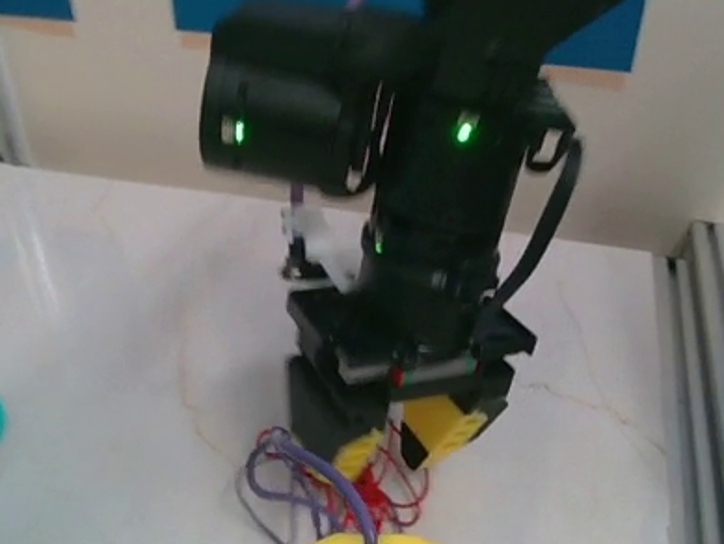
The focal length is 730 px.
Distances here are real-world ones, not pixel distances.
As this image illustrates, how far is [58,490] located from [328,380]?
185 millimetres

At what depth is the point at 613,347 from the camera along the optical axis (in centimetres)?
50.0

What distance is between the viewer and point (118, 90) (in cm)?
75.6

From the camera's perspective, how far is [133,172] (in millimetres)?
804

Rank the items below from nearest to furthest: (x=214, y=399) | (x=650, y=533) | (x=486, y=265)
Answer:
(x=486, y=265), (x=650, y=533), (x=214, y=399)

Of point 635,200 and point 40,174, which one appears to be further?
point 40,174

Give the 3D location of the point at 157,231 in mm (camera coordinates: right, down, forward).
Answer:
(-176, -34, 630)

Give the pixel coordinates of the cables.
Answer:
(324,481)

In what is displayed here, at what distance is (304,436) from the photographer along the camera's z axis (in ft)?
1.115

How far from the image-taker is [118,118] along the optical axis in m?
0.773

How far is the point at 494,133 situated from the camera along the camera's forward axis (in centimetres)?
26.2

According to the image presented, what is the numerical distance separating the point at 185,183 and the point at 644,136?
0.462 metres

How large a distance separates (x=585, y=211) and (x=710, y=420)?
272 millimetres

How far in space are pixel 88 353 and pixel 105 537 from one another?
15.9cm

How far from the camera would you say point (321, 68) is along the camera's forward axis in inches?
10.33

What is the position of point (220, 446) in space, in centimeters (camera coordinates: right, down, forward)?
(-8.2, 10.1, 42.2)

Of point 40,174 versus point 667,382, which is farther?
point 40,174

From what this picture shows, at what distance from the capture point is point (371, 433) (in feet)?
1.035
